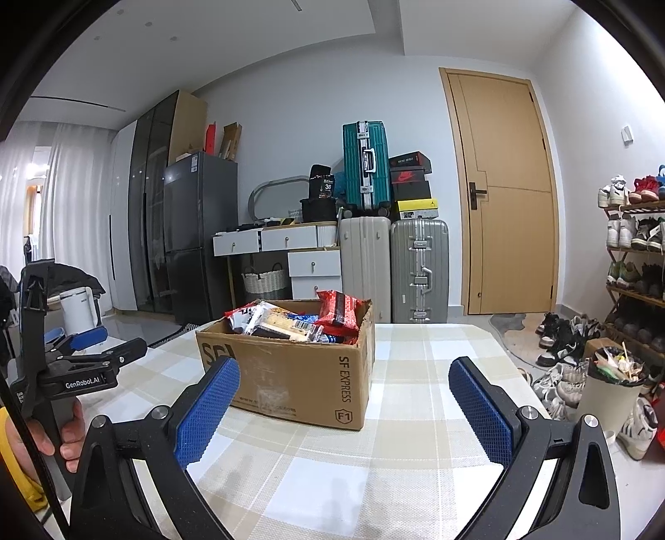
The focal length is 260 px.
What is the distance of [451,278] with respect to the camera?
2.103 m

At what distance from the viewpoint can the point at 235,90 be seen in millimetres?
2160

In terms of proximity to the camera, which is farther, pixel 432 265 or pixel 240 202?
pixel 240 202

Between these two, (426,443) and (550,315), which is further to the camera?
(550,315)

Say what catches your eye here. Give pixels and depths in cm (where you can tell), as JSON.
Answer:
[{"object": "box", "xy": [299, 374], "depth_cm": 25.3}, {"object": "bin", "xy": [611, 391]}, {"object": "shoe rack", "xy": [636, 266]}]

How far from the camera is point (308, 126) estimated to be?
2.107 meters

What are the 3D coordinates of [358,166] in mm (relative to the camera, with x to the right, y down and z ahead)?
(97, -858, 1662)

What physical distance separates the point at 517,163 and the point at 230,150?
2.910 m

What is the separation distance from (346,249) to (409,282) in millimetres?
476

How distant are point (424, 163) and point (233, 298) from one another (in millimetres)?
1988

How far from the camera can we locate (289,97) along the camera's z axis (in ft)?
6.821

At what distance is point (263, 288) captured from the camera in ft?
6.395

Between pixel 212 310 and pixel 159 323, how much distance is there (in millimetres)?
785

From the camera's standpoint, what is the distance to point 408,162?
169.6 centimetres

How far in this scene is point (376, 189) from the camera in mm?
1677

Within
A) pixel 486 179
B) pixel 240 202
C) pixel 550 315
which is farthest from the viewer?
pixel 240 202

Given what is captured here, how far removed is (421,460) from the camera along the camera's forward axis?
20.3cm

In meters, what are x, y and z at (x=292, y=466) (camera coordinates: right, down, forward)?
(-0.051, 0.176, 0.202)
